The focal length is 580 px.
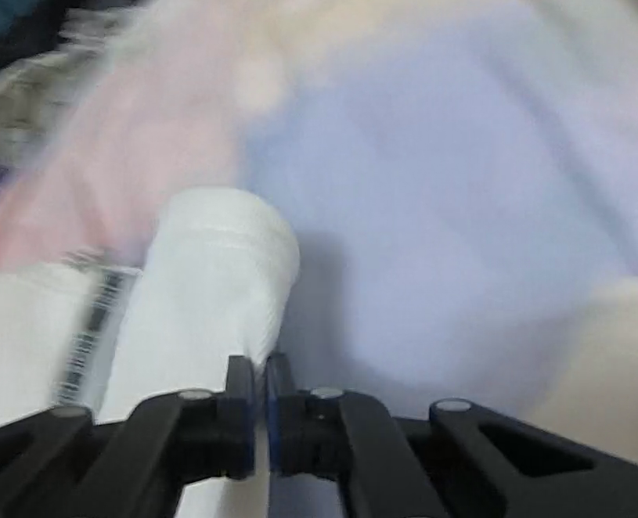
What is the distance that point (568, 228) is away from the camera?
0.650 ft

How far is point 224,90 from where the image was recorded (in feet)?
1.161

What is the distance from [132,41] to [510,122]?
364 millimetres

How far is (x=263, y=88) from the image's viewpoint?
33.1cm

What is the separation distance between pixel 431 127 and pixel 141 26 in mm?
333

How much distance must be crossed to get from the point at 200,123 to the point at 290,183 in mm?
102

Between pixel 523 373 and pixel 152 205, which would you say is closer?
pixel 523 373

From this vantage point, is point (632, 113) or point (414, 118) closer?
point (632, 113)

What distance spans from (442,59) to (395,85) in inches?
1.05

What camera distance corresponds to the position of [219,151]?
0.327 metres

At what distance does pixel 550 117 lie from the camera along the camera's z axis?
0.220 meters

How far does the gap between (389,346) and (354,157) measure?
0.320 feet

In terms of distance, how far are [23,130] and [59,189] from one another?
58.1 cm

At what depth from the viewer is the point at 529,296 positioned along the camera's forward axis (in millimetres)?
195

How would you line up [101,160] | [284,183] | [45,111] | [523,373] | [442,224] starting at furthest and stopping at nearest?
[45,111]
[101,160]
[284,183]
[442,224]
[523,373]

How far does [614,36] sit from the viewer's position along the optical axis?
21.1 centimetres

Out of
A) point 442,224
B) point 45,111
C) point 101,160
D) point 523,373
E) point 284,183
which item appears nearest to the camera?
point 523,373

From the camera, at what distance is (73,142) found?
421 mm

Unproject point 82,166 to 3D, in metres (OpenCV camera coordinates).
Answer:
(-0.169, -0.066, 0.392)

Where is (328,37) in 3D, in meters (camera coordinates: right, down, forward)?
(0.007, -0.127, 0.320)

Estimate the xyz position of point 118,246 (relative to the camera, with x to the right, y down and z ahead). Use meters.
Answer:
(-0.115, -0.007, 0.323)

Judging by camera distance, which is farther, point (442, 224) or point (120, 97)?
point (120, 97)

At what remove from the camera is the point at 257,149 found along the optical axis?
310 millimetres
